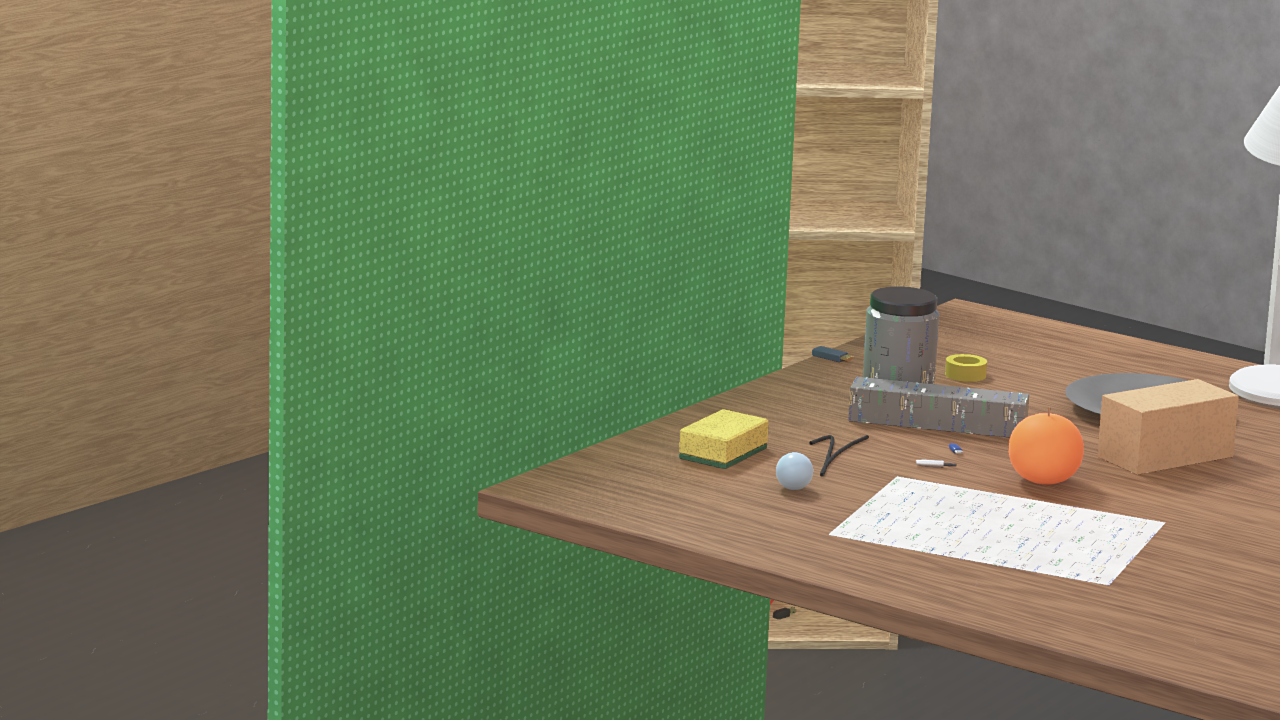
depth of the box at (936, 407)
=> 3.83 m or so.
Distance from the plug at (831, 354) to the jar at (901, 335)?
=> Around 0.22 m, point to point.
What's the range from the camera to the surface at (233, 451)?
=> Estimated at 6.34 m.
What's the distance to the jar at (901, 335) from the camera position?
=> Depth: 3.87 m.
